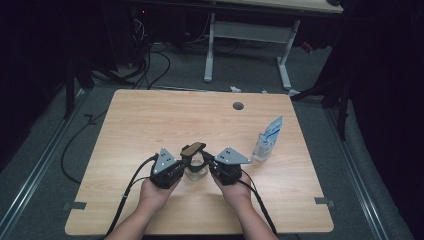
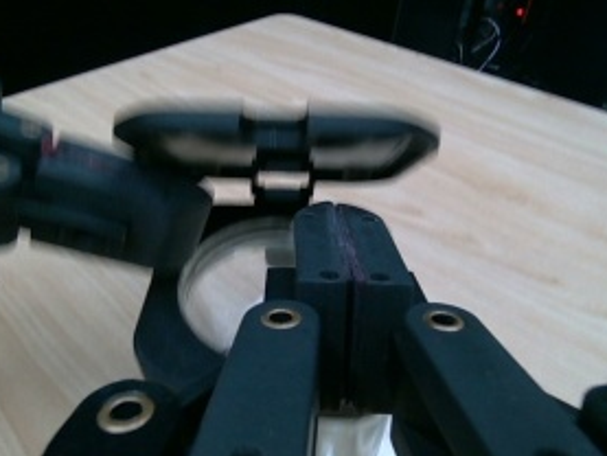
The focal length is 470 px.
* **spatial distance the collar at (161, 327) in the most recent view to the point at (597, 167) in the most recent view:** 13.5 inches
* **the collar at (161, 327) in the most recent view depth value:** 4.8 inches
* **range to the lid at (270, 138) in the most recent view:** 5.3 inches
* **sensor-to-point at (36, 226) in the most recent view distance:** 4.9 inches
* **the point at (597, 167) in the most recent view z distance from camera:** 13.7 inches
